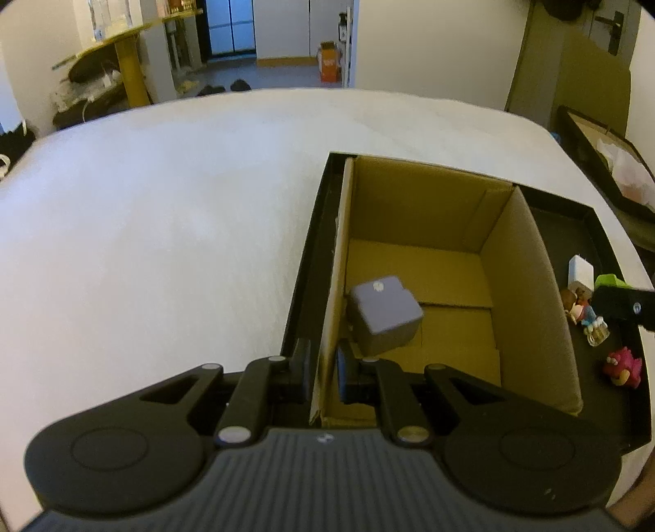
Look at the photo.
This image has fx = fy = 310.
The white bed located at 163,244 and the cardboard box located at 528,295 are 0.356 metres apart.
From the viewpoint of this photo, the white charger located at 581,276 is 0.261 metres away.
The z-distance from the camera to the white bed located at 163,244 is 0.308 metres.
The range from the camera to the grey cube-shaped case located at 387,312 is 0.204 metres.
